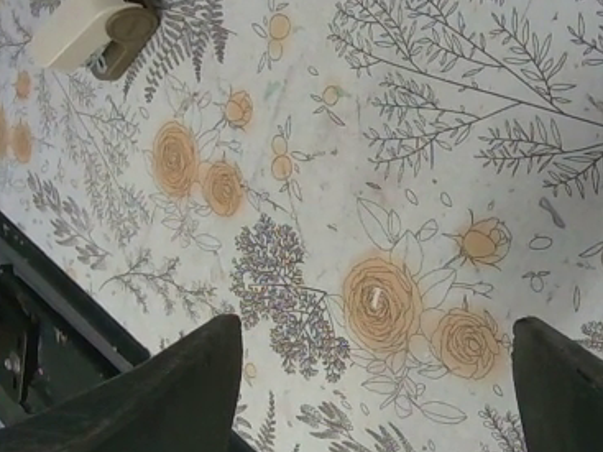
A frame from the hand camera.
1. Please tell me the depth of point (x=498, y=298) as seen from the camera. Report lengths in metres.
0.22 metres
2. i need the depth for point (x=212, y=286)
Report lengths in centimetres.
33 centimetres
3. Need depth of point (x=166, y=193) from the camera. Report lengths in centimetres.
35 centimetres
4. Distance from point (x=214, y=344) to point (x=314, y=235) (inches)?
6 inches
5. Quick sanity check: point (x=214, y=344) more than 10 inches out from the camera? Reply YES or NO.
NO
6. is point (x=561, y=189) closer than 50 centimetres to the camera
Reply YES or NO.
YES
